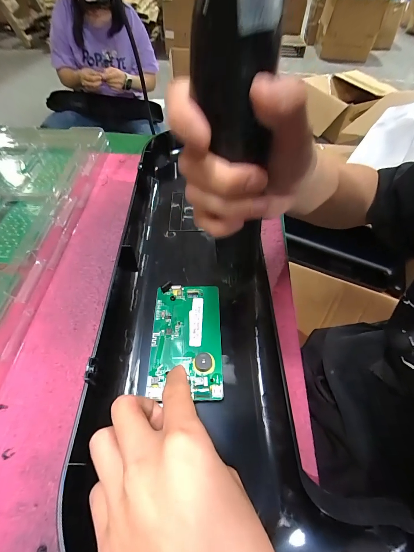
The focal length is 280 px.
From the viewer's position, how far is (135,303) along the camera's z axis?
0.898ft

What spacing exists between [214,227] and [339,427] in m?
0.325

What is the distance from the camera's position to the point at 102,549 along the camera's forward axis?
0.443 ft

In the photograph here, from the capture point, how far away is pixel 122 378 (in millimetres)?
228

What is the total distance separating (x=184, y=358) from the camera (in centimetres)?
23.3

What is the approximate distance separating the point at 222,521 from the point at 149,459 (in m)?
0.042

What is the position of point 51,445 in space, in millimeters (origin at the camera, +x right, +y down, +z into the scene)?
(-111, 122, 200)

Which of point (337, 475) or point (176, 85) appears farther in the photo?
point (337, 475)

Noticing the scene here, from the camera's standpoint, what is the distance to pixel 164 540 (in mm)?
116

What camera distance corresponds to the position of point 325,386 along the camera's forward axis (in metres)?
0.403

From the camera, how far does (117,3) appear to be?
1.041 m

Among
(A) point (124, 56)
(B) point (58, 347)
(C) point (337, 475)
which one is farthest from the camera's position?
(A) point (124, 56)

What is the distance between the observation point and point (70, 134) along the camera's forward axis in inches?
17.16

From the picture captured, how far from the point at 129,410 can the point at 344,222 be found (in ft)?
1.095

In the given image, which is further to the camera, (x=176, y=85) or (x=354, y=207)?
(x=354, y=207)

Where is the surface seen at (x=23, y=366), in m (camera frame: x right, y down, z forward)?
(-0.154, 0.076, 0.234)

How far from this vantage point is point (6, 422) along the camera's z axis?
0.684ft

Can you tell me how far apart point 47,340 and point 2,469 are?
9.4cm

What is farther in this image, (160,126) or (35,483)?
(160,126)

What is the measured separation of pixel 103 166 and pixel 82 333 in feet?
0.886

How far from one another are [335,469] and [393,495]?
0.056m

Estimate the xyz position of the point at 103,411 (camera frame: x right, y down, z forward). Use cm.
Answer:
(-8.0, 10.4, 21.5)

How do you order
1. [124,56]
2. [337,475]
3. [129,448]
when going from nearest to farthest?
[129,448] < [337,475] < [124,56]
